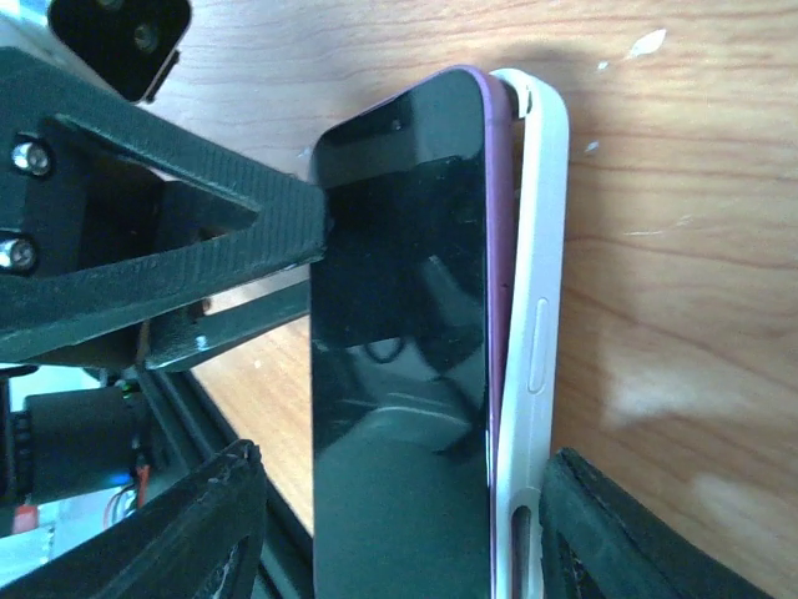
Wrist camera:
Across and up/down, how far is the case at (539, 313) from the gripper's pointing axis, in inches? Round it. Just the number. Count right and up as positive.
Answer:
[1, 1]
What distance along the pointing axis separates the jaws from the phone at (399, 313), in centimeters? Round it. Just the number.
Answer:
3
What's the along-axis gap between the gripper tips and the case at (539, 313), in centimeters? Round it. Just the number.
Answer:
1
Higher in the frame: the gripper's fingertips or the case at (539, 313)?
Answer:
The case at (539, 313)
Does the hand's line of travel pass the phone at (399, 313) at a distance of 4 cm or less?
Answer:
Yes
